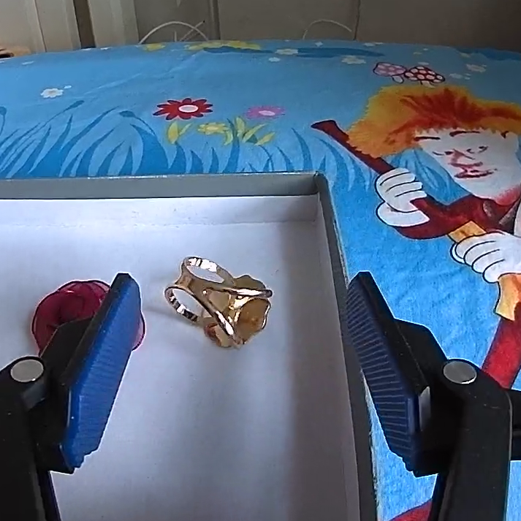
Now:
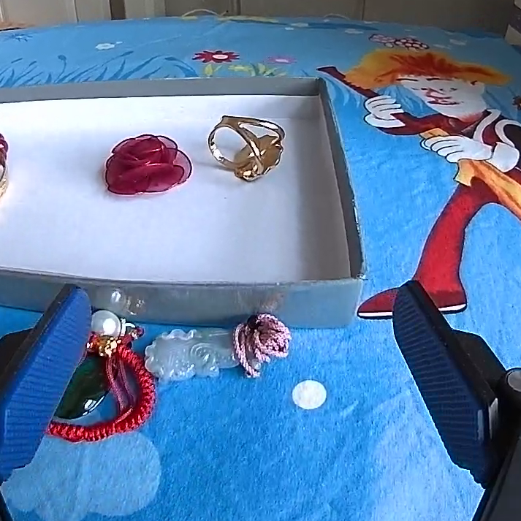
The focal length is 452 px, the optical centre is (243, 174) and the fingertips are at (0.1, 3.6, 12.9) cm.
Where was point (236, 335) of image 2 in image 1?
out of view
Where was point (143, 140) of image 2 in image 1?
[82, 289]
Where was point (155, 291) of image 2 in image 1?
out of view
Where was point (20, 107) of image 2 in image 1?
out of view
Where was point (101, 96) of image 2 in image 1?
[32, 196]
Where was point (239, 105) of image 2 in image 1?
[211, 210]
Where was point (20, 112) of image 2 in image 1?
out of view
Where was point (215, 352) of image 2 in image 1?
out of view
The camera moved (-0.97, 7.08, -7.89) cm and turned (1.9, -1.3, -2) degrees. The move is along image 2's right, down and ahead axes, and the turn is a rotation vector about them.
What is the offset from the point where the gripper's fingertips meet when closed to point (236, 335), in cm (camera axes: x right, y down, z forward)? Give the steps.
Same point in image 1: out of view, so can't triangulate
Depth by eye ≈ 16.1 cm
Right of the camera ≈ -0.2 cm
Down from the camera ≈ 6.0 cm
Offset = (right, down, depth) - fingertips = (-0.2, 6.0, 16.1) - (0.1, 3.6, 12.9) = (-0.3, 2.4, 3.2) cm
Between the fingers? no
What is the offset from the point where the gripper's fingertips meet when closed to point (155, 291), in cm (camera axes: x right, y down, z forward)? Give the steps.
Same point in image 1: out of view, so can't triangulate
Depth by eye ≈ 16.4 cm
Right of the camera ≈ -3.3 cm
Down from the camera ≈ 4.4 cm
Offset = (right, down, depth) - fingertips = (-3.3, 4.4, 16.4) - (0.1, 3.6, 12.9) = (-3.4, 0.8, 3.5) cm
Between the fingers? no
